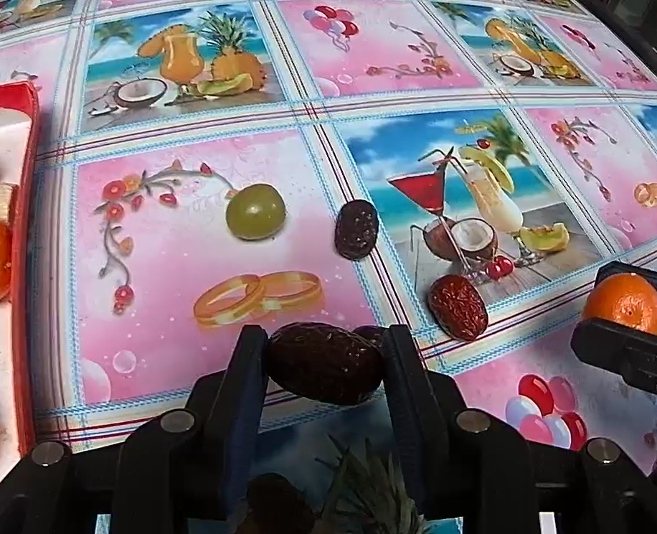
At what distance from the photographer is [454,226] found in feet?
0.718

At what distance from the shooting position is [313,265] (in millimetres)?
195

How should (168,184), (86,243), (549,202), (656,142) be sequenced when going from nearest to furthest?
(86,243)
(168,184)
(549,202)
(656,142)

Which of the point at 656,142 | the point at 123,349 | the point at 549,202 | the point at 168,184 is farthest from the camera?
the point at 656,142

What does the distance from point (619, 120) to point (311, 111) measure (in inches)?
10.80

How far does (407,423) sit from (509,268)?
14.7cm

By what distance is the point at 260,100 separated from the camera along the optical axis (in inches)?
9.66

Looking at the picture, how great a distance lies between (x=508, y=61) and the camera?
1.046ft

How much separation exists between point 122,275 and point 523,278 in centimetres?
19.1

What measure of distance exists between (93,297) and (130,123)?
108mm

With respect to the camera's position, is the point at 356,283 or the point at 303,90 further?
the point at 303,90

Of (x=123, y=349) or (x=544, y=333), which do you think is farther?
(x=544, y=333)

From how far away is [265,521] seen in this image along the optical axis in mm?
134

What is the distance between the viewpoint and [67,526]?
56 millimetres

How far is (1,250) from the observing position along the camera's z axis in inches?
5.56

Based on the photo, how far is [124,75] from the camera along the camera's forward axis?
24.3 centimetres

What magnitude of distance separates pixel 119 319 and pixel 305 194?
0.348 ft

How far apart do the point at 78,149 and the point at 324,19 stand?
0.207 m

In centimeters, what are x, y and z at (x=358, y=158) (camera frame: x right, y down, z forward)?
(1.6, -5.8, 23.2)

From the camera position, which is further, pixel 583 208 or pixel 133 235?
pixel 583 208

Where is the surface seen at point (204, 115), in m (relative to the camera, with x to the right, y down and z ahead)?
(-0.071, -0.085, 0.233)

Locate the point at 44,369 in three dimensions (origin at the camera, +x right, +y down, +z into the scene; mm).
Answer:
(-114, 45, 150)

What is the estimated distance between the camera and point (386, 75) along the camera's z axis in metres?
0.276
